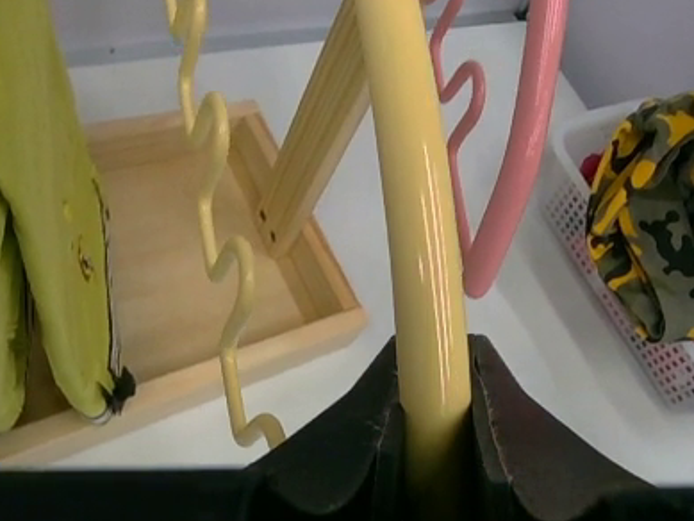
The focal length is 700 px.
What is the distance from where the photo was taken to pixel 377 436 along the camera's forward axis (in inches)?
3.61

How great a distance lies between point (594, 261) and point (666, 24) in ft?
1.288

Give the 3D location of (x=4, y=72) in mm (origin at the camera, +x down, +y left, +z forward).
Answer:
(-63, 113, 248)

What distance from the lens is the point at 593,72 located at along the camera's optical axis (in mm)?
925

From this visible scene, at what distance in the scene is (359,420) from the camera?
0.321ft

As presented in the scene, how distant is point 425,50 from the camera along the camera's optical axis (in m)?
0.112

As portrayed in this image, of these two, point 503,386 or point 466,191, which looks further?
point 466,191

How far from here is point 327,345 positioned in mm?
578

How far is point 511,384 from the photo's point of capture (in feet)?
0.360

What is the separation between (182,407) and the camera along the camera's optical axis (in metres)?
0.540

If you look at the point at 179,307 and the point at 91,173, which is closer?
the point at 91,173

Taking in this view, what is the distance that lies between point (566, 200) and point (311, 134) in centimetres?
32.3

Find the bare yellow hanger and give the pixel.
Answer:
[407,190]

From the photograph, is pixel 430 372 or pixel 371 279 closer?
pixel 430 372

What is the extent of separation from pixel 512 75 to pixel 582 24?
0.473 feet

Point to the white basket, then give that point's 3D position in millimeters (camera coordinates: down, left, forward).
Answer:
(669, 370), at (108, -316, 647)

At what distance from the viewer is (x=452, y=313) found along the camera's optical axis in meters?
0.102

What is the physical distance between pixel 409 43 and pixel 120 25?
66.4 cm

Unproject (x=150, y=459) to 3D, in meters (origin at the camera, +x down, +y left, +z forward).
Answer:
(0.145, 0.141, 0.526)
